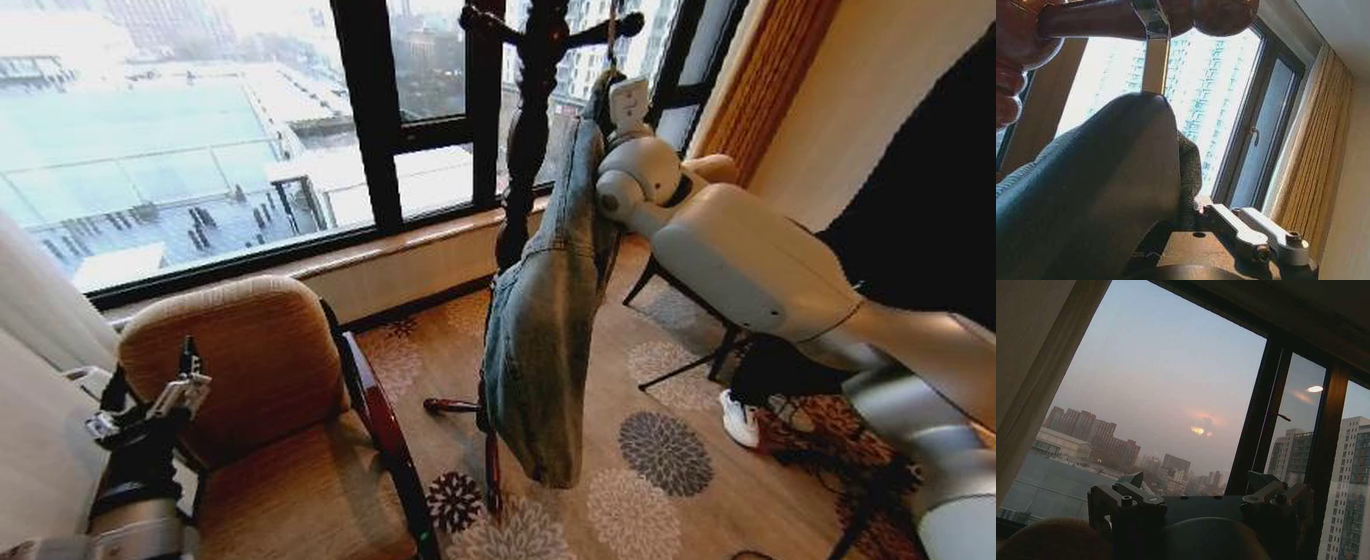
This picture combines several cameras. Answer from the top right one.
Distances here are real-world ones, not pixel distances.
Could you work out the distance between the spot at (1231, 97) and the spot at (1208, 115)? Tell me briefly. Roughly 0.21 m.
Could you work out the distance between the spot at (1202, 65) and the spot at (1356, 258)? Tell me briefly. Roughly 1.52 m.
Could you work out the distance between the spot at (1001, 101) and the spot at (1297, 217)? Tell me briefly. Roughly 2.27 m.
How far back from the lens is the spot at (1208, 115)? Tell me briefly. It's roughly 2.04 m from the lens.
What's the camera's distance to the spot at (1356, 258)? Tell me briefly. The depth is 2.27 m.
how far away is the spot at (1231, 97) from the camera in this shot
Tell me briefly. About 2.13 m.
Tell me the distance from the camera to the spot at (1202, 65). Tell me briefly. 1.95 m, roughly.
